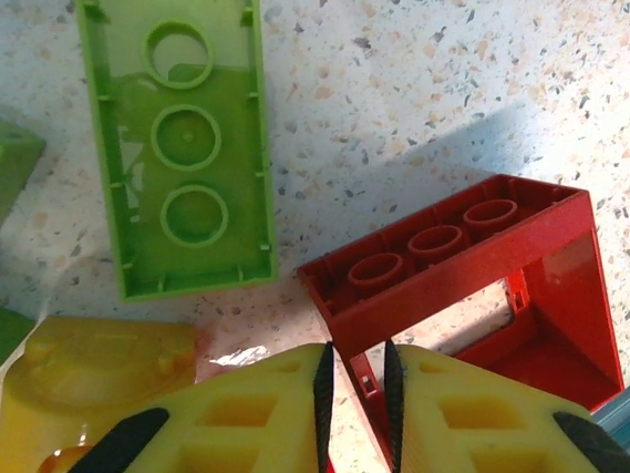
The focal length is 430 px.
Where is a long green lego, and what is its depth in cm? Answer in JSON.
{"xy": [171, 29], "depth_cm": 8.2}
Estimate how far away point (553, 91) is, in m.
0.124
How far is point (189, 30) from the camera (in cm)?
8.3
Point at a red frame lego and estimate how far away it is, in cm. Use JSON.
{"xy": [527, 229], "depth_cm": 9.0}
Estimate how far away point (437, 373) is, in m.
0.073
